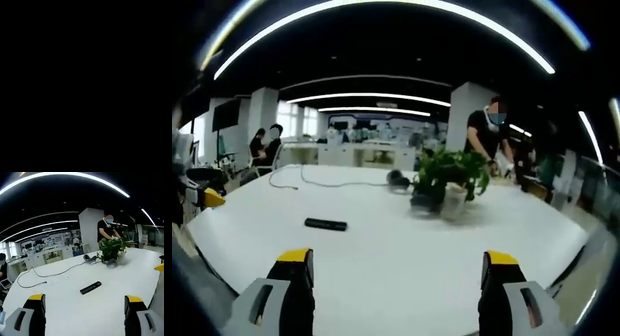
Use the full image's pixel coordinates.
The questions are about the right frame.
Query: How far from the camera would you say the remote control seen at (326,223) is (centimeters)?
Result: 42.9 centimeters, roughly.
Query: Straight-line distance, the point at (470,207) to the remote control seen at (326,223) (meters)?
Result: About 0.644 meters apart.
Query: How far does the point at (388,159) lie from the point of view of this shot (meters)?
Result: Approximately 3.252 meters.
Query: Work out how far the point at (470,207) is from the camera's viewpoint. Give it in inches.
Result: Roughly 26.1 inches from the viewpoint.
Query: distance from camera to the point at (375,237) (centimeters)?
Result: I'd estimate 41.6 centimeters.
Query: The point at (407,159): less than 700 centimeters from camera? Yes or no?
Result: Yes
